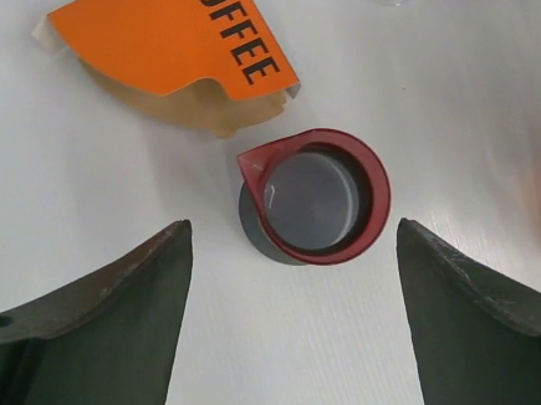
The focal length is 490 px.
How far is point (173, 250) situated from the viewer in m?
0.130

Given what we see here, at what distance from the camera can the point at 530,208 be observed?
387 mm

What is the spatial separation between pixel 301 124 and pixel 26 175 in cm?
20.7

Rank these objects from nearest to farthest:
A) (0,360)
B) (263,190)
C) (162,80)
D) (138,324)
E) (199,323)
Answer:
(0,360)
(138,324)
(263,190)
(162,80)
(199,323)

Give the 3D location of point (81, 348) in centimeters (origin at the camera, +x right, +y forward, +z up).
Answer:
(-2.9, 7.8, -2.2)

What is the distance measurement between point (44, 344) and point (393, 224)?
0.337 m

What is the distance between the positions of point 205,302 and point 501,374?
0.308m

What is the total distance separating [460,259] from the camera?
10.8 cm

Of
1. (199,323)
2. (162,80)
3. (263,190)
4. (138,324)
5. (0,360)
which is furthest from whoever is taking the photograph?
(199,323)

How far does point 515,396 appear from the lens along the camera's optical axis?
71 mm

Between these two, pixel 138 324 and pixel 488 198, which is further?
pixel 488 198

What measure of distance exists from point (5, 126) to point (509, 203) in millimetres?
395

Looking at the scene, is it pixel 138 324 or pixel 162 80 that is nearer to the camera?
pixel 138 324

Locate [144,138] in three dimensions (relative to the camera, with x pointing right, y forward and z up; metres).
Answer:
(-0.094, 0.370, 0.049)

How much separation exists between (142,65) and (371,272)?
22.4 centimetres

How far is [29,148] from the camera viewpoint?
36.4 cm

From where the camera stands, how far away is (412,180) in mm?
382

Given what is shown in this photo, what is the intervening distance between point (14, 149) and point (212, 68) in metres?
0.163

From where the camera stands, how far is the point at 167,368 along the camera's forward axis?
127 millimetres

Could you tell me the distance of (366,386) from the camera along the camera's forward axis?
0.372 metres

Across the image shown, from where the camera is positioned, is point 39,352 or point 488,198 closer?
point 39,352

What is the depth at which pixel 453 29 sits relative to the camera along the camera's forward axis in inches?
15.40

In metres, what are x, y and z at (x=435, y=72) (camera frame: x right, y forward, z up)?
(0.137, 0.388, 0.108)
